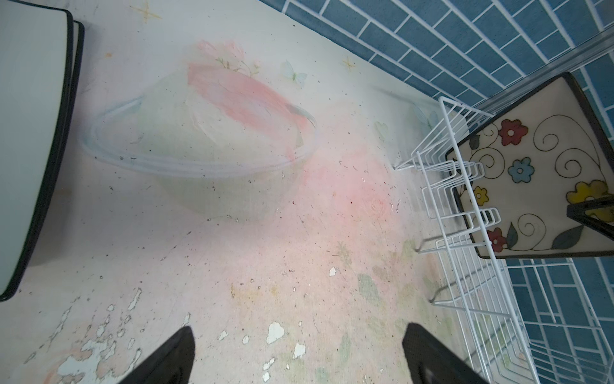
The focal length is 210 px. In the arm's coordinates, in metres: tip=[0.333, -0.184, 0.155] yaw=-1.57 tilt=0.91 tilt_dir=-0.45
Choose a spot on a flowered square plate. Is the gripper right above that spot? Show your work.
Flowered square plate: pixel (542, 148)
Spot straight below the gripper: (224, 308)
Gap right in the picture ≈ 0.389 m
Gap up in the picture ≈ 0.195 m
Picture right, in the arm's axes = (cos(yaw), sin(yaw)) = (cos(-1.57), sin(-1.57)) = (0.001, -1.000)
Picture up, in the arm's axes = (-sin(yaw), cos(yaw)) = (1.000, 0.001)
Move = gap right × picture right + gap up × picture up = 0.389 × (0.001, -1.000) + 0.195 × (1.000, 0.001) = (0.195, -0.389) m
Target = tip + move = (0.333, -0.184) + (0.195, -0.389) = (0.528, -0.573) m
Length of the move = √(0.195² + (-0.389)²) = 0.435 m
Lined up (within 0.02 m)? 0.435 ≥ 0.02, so no
